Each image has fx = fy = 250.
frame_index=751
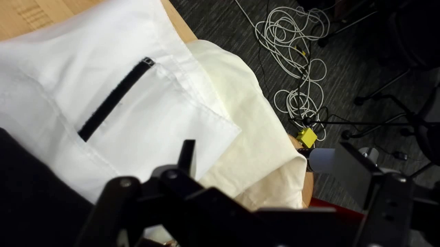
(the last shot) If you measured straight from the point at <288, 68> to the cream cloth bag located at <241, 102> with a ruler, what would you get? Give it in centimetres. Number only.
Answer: 138.1
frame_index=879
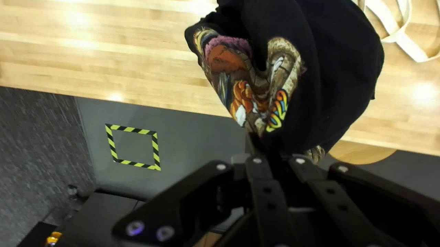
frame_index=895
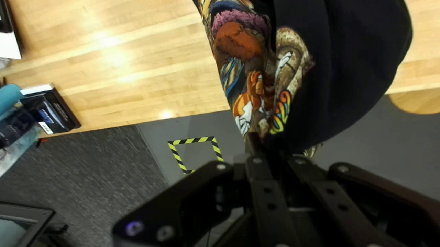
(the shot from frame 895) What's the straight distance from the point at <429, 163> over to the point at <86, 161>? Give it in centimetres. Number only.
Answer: 322.0
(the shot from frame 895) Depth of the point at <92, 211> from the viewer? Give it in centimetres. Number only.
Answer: 332.8
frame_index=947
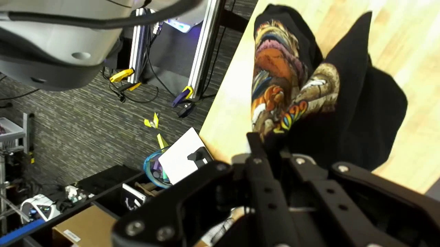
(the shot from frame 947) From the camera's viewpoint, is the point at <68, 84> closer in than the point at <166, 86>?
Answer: Yep
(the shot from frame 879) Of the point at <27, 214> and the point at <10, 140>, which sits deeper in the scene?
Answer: point at <27, 214>
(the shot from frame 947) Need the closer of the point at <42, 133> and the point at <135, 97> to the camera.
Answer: point at <135, 97>
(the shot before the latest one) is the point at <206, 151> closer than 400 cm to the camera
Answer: Yep
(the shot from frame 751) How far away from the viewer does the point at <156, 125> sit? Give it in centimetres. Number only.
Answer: 24.5
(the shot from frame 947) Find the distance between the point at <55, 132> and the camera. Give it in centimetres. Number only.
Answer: 245.4
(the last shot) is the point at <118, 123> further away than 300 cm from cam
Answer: Nope
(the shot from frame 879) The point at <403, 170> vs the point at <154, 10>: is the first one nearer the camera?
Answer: Nope
